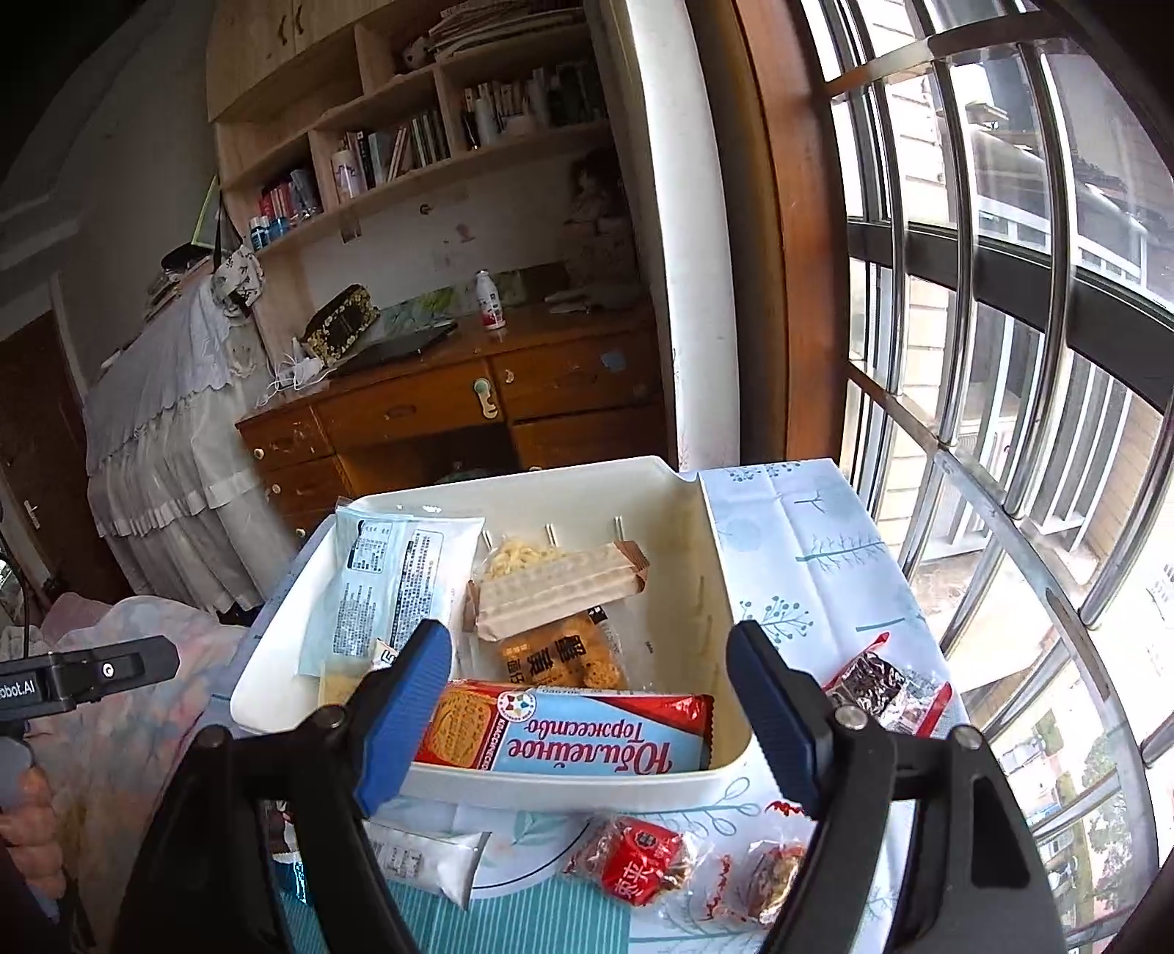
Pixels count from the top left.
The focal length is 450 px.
Q1. Guess how far the tan wafer pack is from the lens.
[a] 29.1cm
[b] 6.2cm
[c] 13.4cm
[d] 2.8cm
A1. [a]

Q2. What does the tan wafer pack measure lengthwise?
[a] 34.8cm
[b] 20.6cm
[c] 12.2cm
A2. [c]

Q3. how far away is the red candy packet from the camera in this shot
[a] 10.4cm
[b] 16.1cm
[c] 6.7cm
A3. [b]

